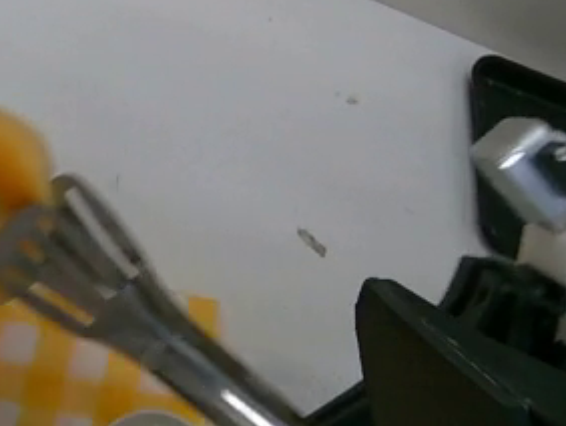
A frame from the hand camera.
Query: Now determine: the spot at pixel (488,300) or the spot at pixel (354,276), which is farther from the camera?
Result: The spot at pixel (354,276).
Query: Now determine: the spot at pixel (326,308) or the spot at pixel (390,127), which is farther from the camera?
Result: The spot at pixel (390,127).
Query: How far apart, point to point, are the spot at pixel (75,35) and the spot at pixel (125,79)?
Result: ~5.8 centimetres.
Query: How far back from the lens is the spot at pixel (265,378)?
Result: ~60.1 centimetres.
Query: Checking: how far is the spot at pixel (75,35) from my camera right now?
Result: ~65.3 centimetres.
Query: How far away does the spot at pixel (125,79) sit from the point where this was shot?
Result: ~65.8 centimetres.
